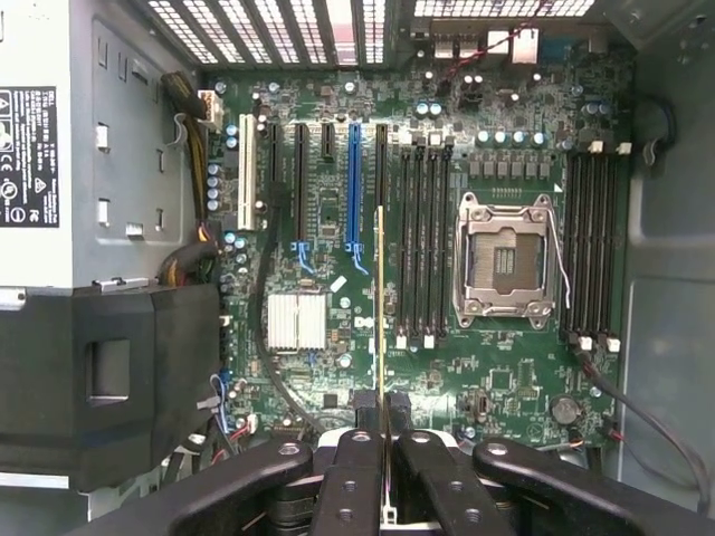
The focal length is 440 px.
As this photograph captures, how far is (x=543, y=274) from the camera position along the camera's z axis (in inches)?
13.04

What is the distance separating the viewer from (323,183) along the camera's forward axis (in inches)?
13.35

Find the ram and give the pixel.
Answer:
[380, 335]

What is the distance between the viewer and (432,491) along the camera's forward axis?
0.083 metres

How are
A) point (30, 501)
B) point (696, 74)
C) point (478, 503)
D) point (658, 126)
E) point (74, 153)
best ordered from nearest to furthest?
1. point (478, 503)
2. point (74, 153)
3. point (30, 501)
4. point (696, 74)
5. point (658, 126)

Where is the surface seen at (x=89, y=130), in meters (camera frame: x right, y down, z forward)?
(-0.130, -0.070, 0.213)

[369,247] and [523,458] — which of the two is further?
[369,247]

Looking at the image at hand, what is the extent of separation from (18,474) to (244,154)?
0.235 metres

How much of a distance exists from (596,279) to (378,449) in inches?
11.33

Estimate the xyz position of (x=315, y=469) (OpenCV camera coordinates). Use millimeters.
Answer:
(-9, 45, 101)

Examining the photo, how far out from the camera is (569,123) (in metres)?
0.328

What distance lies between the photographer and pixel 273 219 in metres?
0.322

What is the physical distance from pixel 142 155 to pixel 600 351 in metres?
0.349

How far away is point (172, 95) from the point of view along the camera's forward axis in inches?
11.01

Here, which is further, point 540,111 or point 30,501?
point 540,111

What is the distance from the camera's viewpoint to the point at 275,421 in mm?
351

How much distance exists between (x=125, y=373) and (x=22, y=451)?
0.197 ft

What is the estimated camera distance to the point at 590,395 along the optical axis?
338mm
